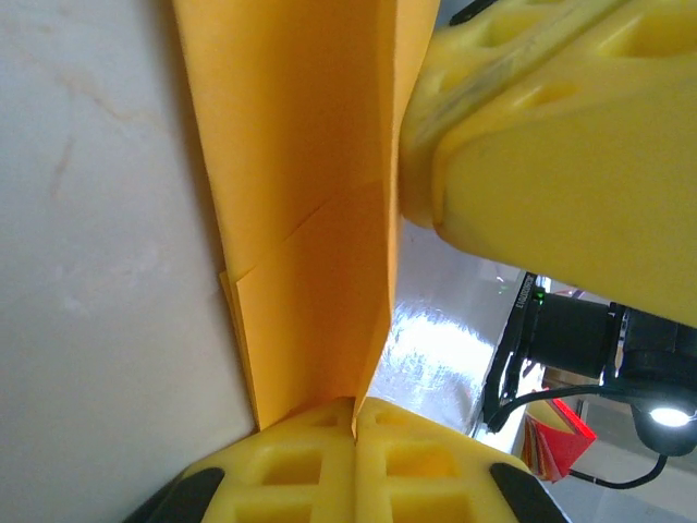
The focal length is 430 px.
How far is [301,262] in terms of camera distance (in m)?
0.07

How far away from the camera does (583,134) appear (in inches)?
1.69

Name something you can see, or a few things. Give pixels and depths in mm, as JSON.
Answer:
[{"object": "paper", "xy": [305, 196], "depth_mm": 69}]

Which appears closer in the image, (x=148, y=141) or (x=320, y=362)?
(x=148, y=141)

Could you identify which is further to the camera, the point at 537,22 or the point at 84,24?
the point at 537,22

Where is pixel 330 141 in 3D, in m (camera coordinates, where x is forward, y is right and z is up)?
(0.067, -0.003, 0.019)

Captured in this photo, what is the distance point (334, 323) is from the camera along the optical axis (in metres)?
0.08

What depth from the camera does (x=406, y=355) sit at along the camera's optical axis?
0.14 meters

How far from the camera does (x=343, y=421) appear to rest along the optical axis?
0.258ft

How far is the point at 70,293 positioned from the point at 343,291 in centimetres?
4.4

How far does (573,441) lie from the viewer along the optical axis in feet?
2.23

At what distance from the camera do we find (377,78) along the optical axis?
6.2cm

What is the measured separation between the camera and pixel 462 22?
7.7 centimetres

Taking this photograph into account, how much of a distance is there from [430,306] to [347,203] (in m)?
0.09

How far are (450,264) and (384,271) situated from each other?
9.9 cm

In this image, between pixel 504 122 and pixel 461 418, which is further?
pixel 461 418

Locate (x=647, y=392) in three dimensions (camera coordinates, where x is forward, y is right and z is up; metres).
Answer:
(0.295, 0.208, -0.092)

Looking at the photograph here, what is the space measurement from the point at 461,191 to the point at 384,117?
1.8 centimetres
